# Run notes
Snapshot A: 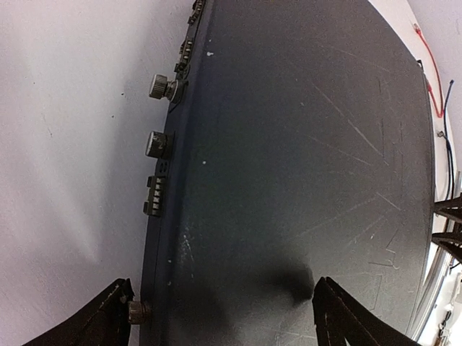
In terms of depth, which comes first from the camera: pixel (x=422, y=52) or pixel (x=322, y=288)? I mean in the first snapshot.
pixel (x=322, y=288)
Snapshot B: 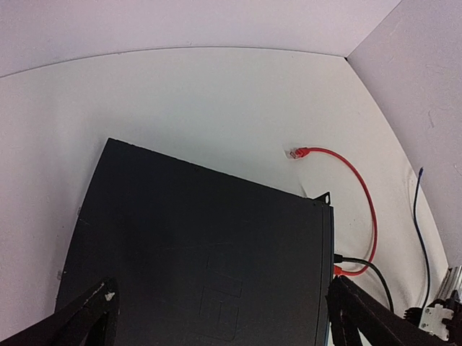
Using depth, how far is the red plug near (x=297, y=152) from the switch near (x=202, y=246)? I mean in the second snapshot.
~222 mm
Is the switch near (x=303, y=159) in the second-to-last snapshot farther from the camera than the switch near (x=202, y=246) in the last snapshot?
nope
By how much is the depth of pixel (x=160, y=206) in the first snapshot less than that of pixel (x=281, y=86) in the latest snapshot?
358 mm
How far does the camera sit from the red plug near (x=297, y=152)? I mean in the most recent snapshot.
~373 mm
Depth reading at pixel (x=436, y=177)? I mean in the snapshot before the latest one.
~355 mm
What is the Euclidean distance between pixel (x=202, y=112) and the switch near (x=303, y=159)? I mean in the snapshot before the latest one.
~46 mm
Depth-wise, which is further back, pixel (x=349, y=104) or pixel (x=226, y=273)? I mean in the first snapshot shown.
pixel (x=349, y=104)
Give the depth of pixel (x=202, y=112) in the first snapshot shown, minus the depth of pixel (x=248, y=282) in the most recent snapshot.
-152 mm
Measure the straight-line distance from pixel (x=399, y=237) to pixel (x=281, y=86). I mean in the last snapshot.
~396 mm
